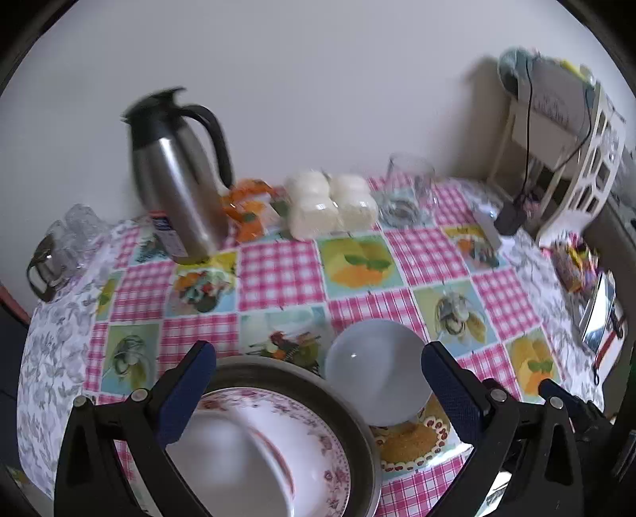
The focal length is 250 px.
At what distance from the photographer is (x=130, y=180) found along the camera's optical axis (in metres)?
0.413

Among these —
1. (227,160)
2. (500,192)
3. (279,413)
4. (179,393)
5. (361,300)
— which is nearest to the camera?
(179,393)

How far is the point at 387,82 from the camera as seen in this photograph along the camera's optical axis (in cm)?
37.1

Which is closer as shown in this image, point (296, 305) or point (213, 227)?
point (296, 305)

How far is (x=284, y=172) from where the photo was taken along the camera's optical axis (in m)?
0.500

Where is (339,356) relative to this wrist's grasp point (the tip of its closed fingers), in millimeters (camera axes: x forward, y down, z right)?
(112, 51, 23)

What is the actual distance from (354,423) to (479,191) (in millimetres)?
626

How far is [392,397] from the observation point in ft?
0.772

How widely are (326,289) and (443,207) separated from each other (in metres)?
0.334

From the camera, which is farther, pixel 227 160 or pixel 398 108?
pixel 398 108

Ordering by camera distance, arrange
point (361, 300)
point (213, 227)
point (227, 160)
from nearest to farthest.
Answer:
point (227, 160) → point (361, 300) → point (213, 227)

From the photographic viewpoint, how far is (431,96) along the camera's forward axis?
395mm

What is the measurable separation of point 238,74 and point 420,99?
38.3 cm

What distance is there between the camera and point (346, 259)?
1.221ft

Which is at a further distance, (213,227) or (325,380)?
(213,227)

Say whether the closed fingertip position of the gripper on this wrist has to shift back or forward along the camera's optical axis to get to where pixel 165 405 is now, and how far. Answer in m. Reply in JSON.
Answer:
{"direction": "back", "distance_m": 0.070}

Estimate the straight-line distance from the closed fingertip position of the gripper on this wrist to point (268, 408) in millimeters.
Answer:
131

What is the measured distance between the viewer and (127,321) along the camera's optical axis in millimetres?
302

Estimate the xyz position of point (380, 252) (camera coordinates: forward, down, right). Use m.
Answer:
(0.381, -0.034, 0.101)

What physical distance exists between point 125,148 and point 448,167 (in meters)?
0.795

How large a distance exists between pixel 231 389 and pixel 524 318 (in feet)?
1.456

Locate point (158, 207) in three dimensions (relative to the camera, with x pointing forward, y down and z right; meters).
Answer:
(0.282, -0.093, -0.222)

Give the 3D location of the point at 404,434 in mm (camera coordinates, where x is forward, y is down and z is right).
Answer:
(221, 183, 99)

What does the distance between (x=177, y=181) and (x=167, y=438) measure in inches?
12.40

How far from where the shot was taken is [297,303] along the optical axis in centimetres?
33.0

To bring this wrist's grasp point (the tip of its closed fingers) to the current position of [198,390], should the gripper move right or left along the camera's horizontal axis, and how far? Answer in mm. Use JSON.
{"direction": "left", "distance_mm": 49}

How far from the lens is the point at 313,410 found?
19.6 cm
